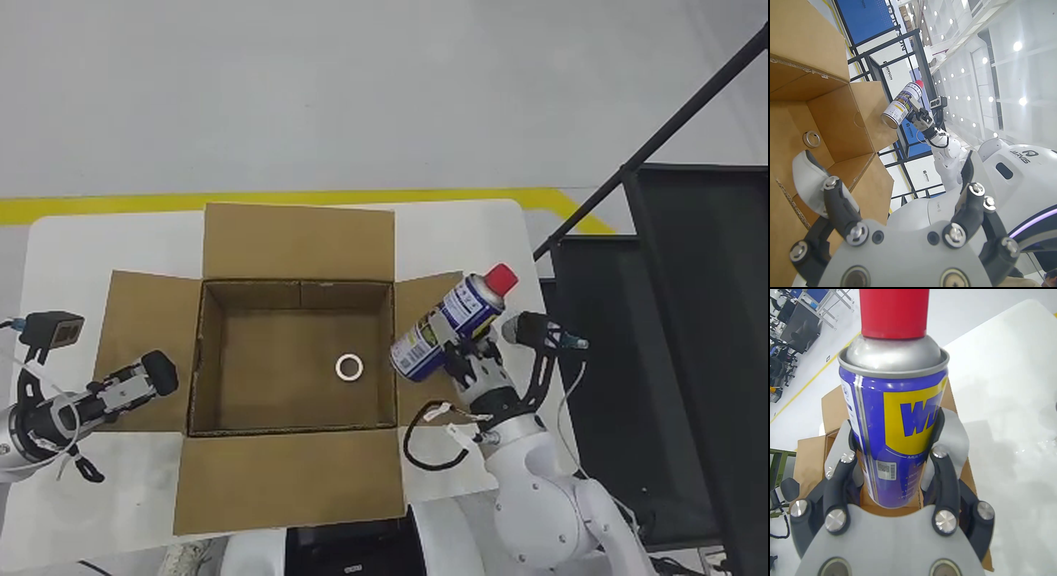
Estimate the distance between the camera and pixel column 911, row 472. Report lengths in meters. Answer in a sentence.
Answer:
Its depth is about 0.11m.
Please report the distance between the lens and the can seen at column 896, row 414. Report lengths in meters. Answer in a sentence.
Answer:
I'd estimate 0.07m.
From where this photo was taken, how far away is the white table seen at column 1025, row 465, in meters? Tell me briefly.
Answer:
Depth: 0.31m.
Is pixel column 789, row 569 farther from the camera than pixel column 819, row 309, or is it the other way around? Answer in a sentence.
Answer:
Pixel column 819, row 309 is the more distant one.
